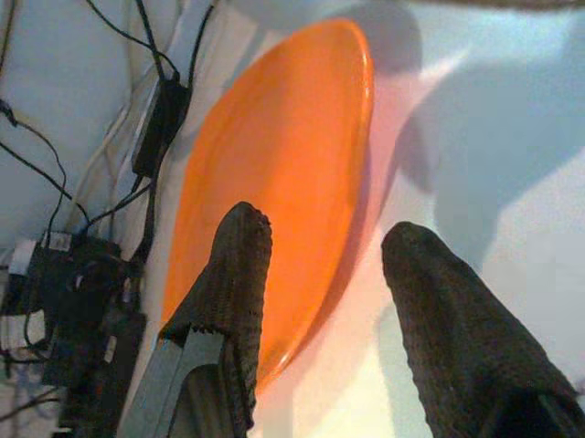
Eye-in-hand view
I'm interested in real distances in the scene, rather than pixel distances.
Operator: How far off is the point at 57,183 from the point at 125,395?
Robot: 31.7cm
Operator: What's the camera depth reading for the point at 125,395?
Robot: 36.1cm
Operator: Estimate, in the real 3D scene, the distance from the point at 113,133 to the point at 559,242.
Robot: 52.3cm
